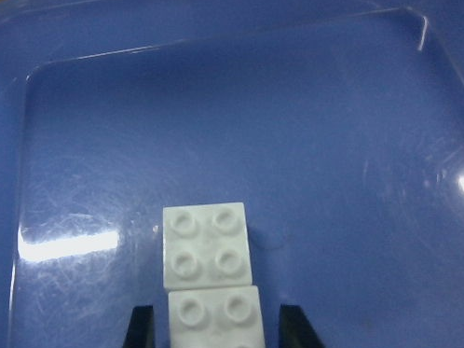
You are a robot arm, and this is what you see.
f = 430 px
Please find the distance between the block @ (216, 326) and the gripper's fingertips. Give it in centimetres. 1.2
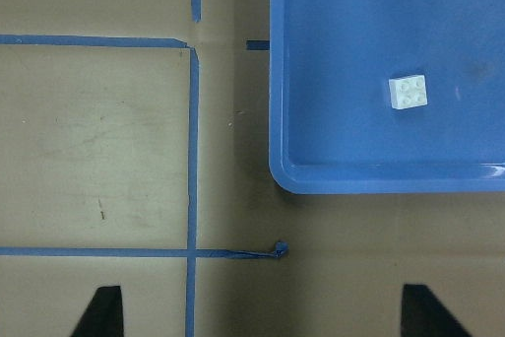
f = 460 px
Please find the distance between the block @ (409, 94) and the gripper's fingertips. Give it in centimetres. 38.4
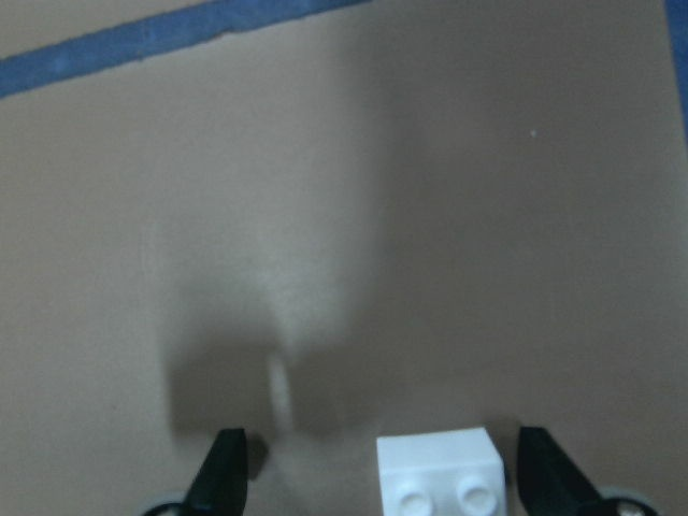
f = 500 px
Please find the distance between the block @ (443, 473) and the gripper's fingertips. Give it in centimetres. 3.1
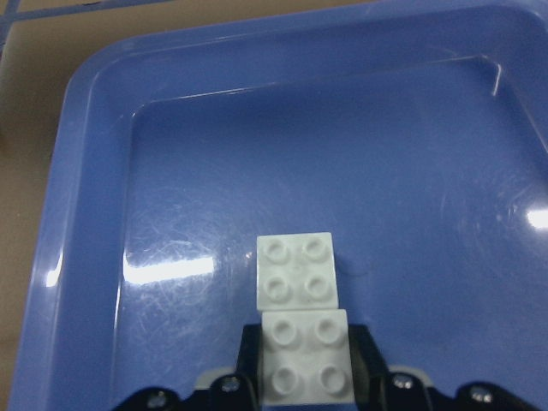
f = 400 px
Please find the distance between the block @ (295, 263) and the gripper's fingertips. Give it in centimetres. 3.4
